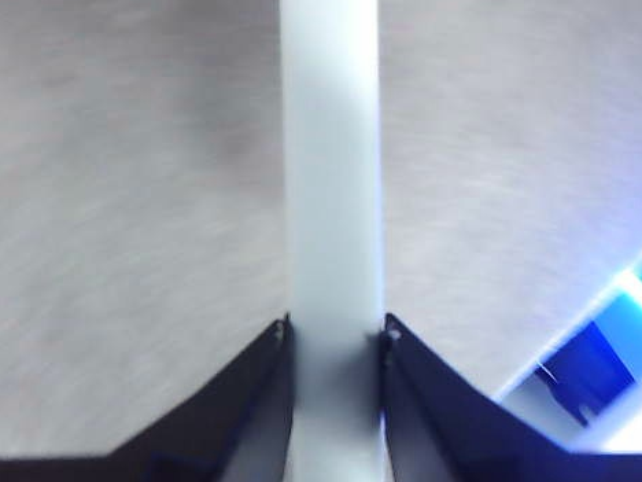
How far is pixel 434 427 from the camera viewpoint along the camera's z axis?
82mm

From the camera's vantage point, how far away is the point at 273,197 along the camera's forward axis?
286mm

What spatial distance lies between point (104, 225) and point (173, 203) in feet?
0.118

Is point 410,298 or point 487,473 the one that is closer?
point 487,473

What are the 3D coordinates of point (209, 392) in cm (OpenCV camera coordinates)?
(-1.6, 2.1, 8.9)

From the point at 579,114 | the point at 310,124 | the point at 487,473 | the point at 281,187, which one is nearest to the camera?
the point at 487,473

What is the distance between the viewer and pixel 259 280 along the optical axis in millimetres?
292

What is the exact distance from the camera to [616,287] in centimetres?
26.5

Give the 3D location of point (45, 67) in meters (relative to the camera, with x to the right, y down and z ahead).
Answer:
(-0.130, -0.082, 0.295)

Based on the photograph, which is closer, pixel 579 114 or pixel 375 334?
pixel 375 334

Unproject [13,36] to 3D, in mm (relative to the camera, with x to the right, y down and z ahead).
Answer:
(-145, -97, 295)

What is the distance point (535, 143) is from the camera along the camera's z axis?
0.262m

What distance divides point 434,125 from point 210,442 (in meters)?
0.217

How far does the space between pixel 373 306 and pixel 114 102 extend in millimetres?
220

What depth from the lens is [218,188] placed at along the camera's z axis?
290mm

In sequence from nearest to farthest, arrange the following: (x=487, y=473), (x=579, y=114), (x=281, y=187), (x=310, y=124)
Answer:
(x=487, y=473) → (x=310, y=124) → (x=579, y=114) → (x=281, y=187)

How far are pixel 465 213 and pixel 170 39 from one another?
0.510 ft

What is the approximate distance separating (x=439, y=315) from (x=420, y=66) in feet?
0.361

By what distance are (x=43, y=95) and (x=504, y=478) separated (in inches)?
11.68

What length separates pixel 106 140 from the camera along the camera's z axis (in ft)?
0.967

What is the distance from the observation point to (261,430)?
0.086m

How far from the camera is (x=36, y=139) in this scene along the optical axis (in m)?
0.300

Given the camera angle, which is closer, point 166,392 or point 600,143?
point 600,143
